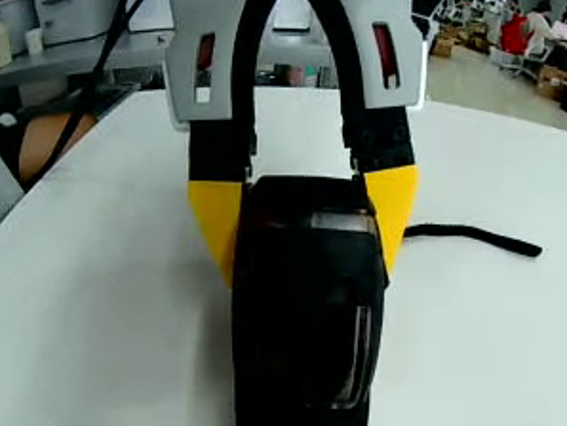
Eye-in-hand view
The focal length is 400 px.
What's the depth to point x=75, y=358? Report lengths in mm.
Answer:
around 158 mm
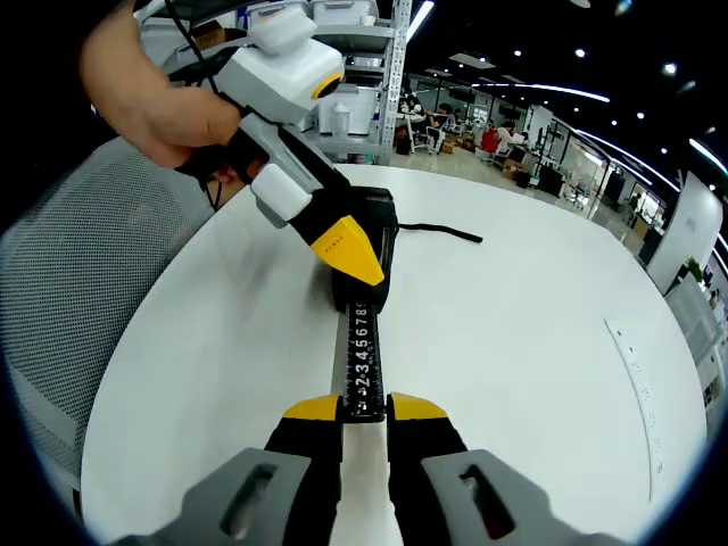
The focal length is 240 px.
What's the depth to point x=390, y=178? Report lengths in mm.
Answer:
around 443 mm
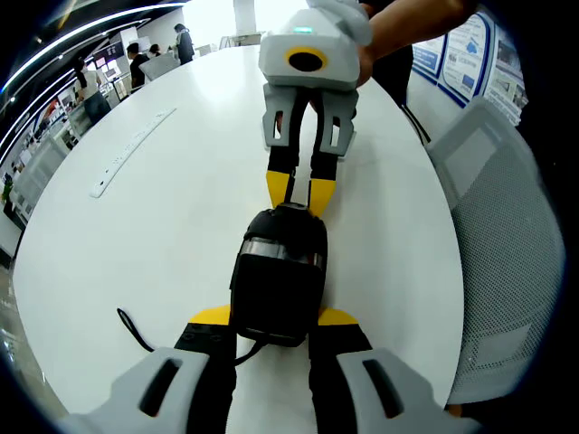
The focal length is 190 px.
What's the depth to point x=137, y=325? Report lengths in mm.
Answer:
around 129 mm
